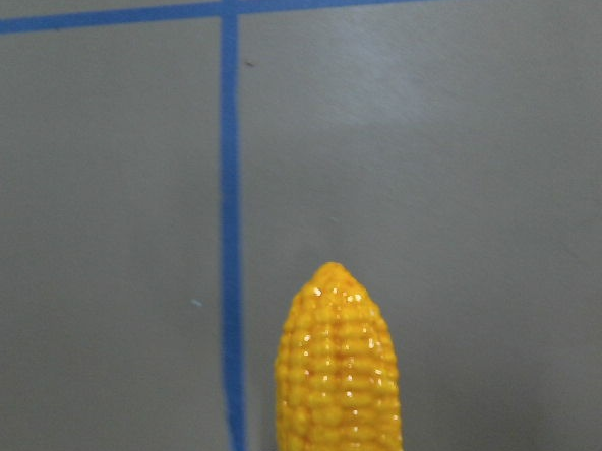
| far object point (131, 422) vs point (319, 78) | Point (319, 78) |
| point (171, 309) camera range | 23.8 centimetres |
| point (265, 145) range from camera | 25.9 centimetres |
| depth to point (435, 302) | 22.9 centimetres |
| range to point (569, 123) | 24.9 centimetres |
| depth of point (67, 300) | 24.4 centimetres |
| spatial distance point (435, 302) to point (319, 78) | 13.8 centimetres |
